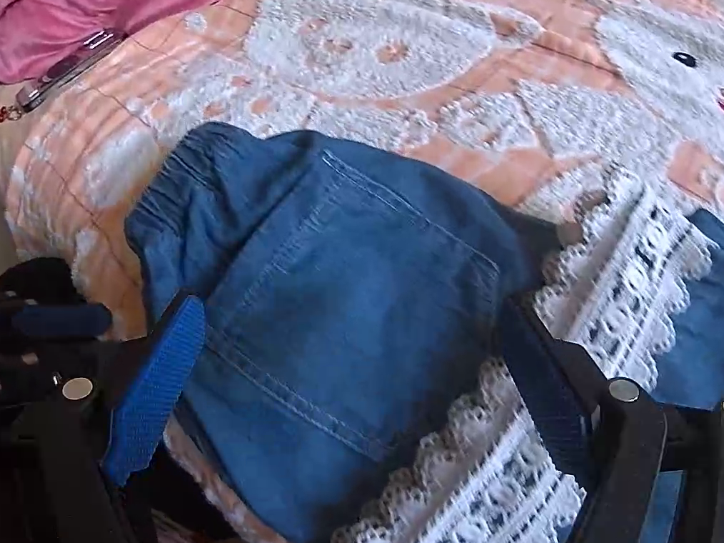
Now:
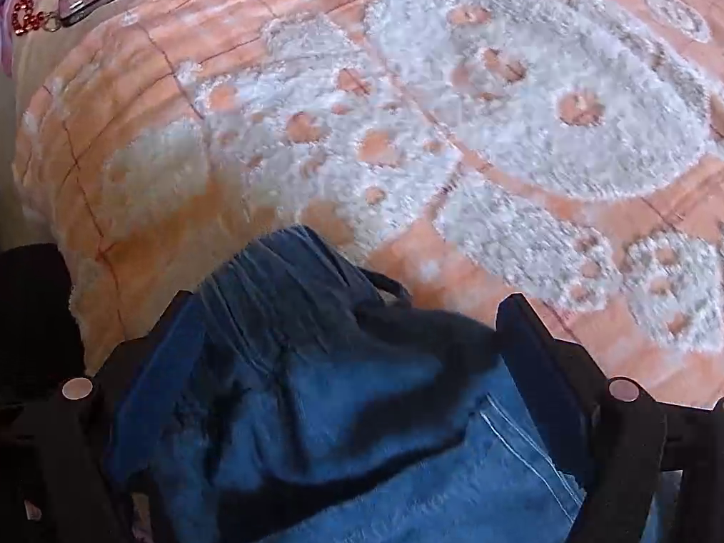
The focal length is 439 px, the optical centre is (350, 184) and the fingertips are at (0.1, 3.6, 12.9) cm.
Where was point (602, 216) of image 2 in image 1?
[417, 100]
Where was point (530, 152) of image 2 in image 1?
[361, 84]
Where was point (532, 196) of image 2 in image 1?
[365, 104]
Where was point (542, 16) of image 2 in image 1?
[358, 9]
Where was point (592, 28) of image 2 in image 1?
[393, 5]
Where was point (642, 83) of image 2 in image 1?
[435, 25]
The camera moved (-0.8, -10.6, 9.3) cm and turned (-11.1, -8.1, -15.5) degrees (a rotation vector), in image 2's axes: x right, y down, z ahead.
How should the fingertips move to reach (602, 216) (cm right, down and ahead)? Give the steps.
Match in image 1: (417, 100)
Lens distortion: large, but it has little effect on this depth
Corrected for the turn = (417, 100) rotated by (11.1, 8.1, 15.5) degrees = (522, 36)
Disparity in y = 36 − 216 = -180 px
Pixels from centre = 36 − 184 = -148 px
Depth = (focal length × move down − pixels from centre × move ahead) / disparity = (439 × (-10.6) − (-148) × 9.3) / (-180) = (-4653.4 − (-1376.4)) / (-180) = -3277 / (-180) = 18.2 cm
Right of the camera ≈ 11.9 cm
Down from the camera ≈ 1.5 cm
Offset = (right, down, depth) − fingertips = (11.9, 1.5, 18.2) − (0.1, 3.6, 12.9) = (11.8, -2.1, 5.3) cm
Between the fingers? no
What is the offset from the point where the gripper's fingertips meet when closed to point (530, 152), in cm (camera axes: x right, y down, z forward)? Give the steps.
Match in image 1: (361, 84)
Lens distortion: small
Corrected for the turn = (361, 84) rotated by (11.1, 8.1, 15.5) degrees = (467, 3)
Disparity in y = 3 − 152 = -149 px
Pixels from centre = 3 − 184 = -181 px
Depth = (focal length × move down − pixels from centre × move ahead) / disparity = (439 × (-10.6) − (-181) × 9.3) / (-149) = (-4653.4 − (-1683.3)) / (-149) = -2970.1 / (-149) = 19.9 cm
Right of the camera ≈ 8.7 cm
Down from the camera ≈ -1.5 cm
Offset = (right, down, depth) − fingertips = (8.7, -1.5, 19.9) − (0.1, 3.6, 12.9) = (8.6, -5.1, 7.0) cm
Between the fingers? no
